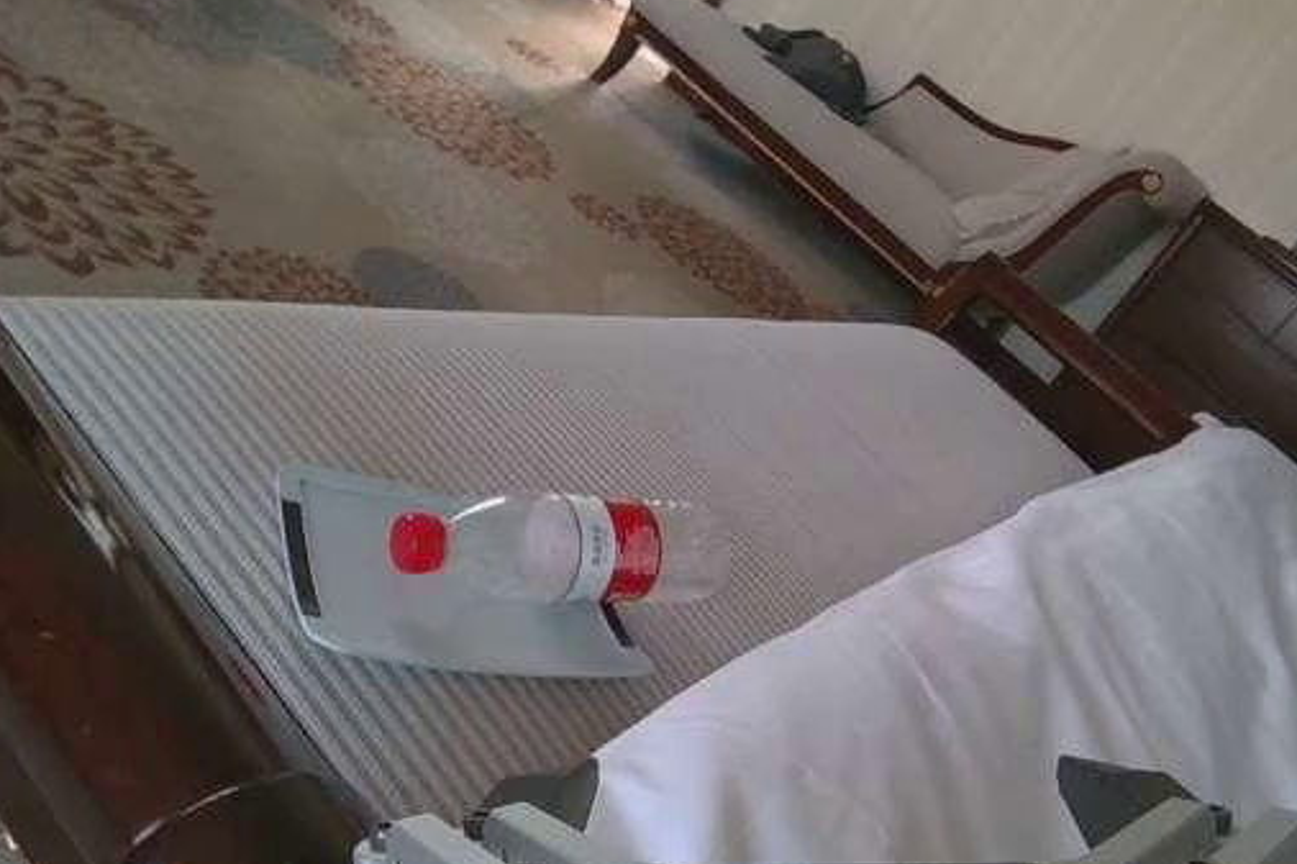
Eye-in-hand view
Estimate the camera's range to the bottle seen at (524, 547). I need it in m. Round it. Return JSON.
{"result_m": 0.55}
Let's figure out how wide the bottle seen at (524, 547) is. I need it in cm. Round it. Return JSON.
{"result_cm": 6}
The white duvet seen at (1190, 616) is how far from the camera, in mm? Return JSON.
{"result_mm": 694}
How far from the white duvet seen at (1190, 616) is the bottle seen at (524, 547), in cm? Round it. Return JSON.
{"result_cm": 45}
